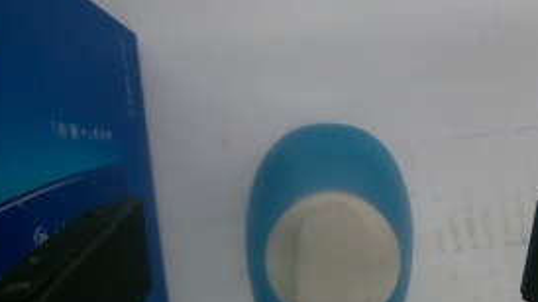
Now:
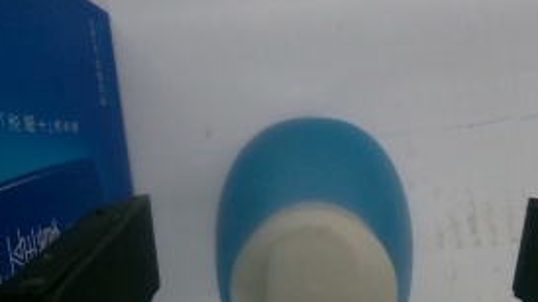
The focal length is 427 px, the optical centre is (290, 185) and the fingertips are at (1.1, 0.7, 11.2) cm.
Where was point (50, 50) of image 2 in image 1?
[89, 65]
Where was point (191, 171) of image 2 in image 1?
[210, 177]
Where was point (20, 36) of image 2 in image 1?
[66, 52]
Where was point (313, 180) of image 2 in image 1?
[328, 169]
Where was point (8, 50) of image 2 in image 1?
[57, 64]
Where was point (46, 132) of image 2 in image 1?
[86, 139]
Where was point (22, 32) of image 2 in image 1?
[67, 49]
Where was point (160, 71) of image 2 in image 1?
[182, 85]
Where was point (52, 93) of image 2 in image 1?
[91, 105]
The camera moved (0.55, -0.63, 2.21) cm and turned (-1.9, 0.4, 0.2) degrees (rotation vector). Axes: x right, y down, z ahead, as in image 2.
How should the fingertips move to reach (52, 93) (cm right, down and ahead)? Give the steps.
Same point in image 1: (91, 105)
Lens distortion: small
Corrected for the turn = (91, 105) rotated by (1.9, -0.4, -0.2) degrees = (86, 91)
Parallax in x = 86 - 52 = 34 px
Pixels from centre = 86 - 290 = -204 px
Depth = (focal length · move right - pixels from centre · move ahead) / parallax = (427 · 0.55 - (-204) · 2.21) / 34 = (234.85 - (-450.84)) / 34 = 685.69 / 34 = 20.2 cm
Right of the camera = (x - centre x) · depth / focal length = (52 - 290) · 20.2 / 427 = -11.3 cm
Down from the camera = (y - centre y) · depth / focal length = (93 - 185) · 20.2 / 427 = -4.4 cm
From the fingertips = (right, down, depth) - fingertips = (-11.3, -4.4, 20.2) - (1.1, 0.7, 11.2) = (-12.4, -5.1, 9.0) cm
Would closing now pinch that exact spot? no
